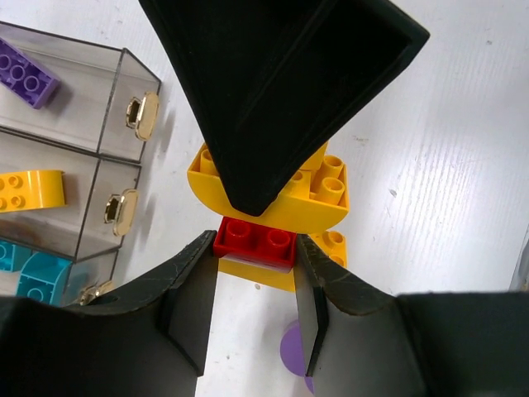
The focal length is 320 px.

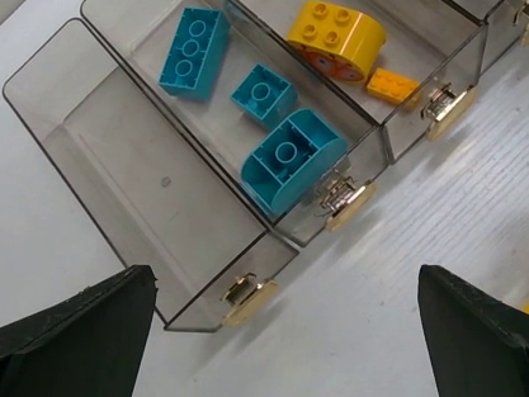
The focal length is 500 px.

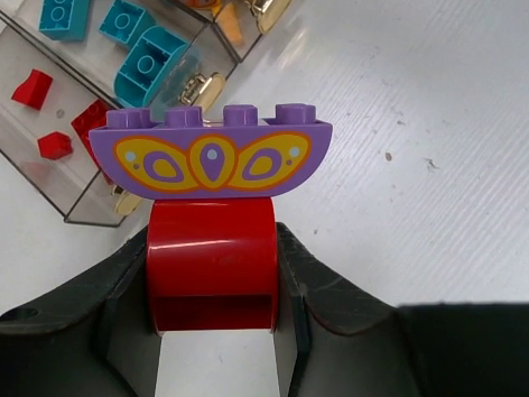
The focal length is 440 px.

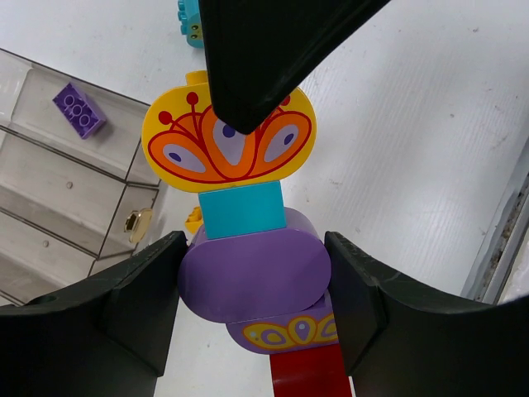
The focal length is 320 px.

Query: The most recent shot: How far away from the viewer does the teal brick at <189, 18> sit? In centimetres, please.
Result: 31.3 centimetres
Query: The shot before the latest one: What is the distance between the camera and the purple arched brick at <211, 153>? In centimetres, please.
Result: 11.2 centimetres
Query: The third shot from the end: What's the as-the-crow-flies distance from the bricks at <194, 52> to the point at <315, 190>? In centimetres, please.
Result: 15.9 centimetres
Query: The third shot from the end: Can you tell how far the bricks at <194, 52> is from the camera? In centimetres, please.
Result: 36.4 centimetres
